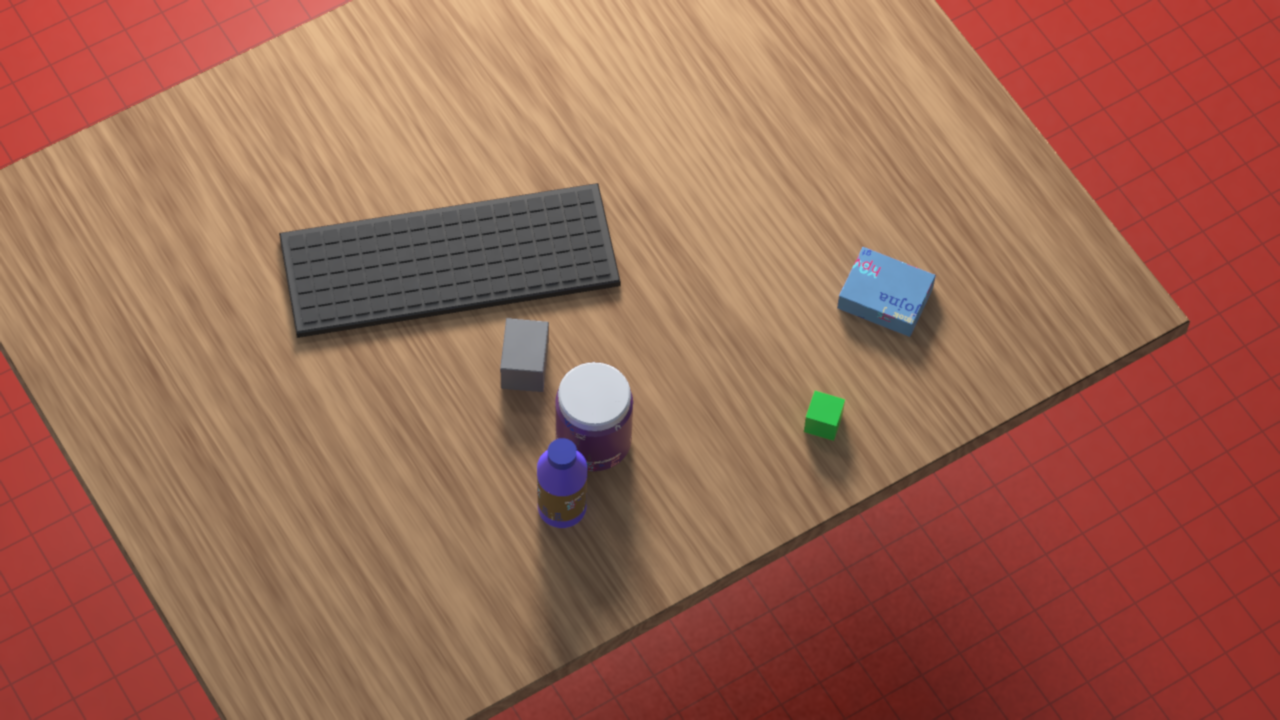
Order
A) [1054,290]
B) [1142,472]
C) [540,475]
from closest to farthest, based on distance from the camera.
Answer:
1. [540,475]
2. [1054,290]
3. [1142,472]

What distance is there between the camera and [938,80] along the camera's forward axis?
3.816 metres

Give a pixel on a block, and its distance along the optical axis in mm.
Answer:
[524, 355], 3577 mm

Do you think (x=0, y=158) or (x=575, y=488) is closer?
(x=575, y=488)

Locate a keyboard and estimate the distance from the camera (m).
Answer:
(448, 260), 3.666 m

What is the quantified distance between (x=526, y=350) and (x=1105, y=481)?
3.625ft

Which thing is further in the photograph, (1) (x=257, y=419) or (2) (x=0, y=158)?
(2) (x=0, y=158)

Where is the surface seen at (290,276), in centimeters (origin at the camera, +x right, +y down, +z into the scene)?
(-38.1, -9.1, 365.5)

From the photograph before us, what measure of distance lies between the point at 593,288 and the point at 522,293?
7.9 cm

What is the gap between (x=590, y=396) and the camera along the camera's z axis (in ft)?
11.440

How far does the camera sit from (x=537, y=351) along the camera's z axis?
140.92 inches

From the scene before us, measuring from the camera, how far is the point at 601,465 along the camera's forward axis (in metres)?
3.545

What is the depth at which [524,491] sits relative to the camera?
3548mm

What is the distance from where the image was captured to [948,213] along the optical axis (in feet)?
12.234

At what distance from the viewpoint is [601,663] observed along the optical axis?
424.8 centimetres

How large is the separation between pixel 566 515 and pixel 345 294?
0.365 metres

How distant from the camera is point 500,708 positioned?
3444 millimetres

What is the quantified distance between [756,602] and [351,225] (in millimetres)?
892

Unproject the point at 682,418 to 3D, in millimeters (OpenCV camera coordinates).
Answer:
(46, 63, 3595)
